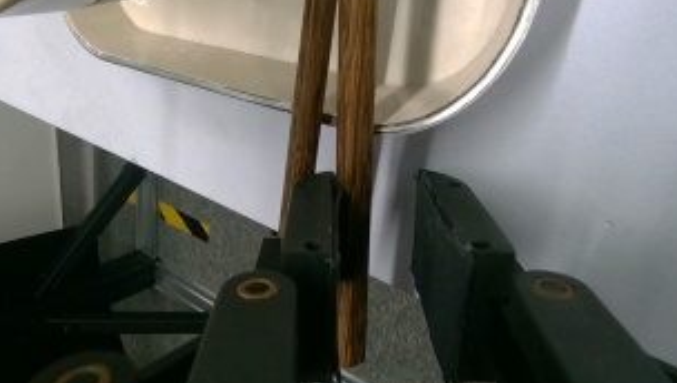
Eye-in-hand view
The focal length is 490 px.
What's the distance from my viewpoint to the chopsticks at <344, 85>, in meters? 0.087 meters
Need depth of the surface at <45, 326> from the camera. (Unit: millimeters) 1028 millimeters
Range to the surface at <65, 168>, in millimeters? 1299 millimeters
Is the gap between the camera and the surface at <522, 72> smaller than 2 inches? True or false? false
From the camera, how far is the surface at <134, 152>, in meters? 0.180 meters
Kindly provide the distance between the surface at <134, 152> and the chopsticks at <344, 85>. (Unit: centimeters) 12.1 centimeters
